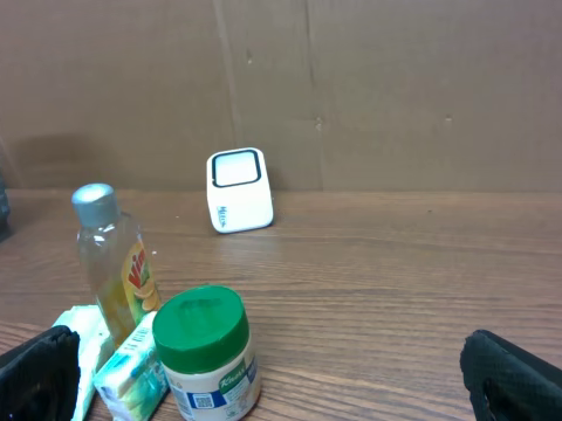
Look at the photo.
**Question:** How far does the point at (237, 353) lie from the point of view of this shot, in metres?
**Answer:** 0.260

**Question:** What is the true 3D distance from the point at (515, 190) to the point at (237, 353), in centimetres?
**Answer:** 49.9

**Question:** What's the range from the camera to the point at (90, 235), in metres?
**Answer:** 0.299

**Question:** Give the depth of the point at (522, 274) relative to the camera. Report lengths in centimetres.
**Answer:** 39.3

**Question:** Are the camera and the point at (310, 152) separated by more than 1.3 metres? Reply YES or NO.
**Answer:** NO

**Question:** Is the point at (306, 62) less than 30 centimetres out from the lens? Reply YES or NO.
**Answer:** NO

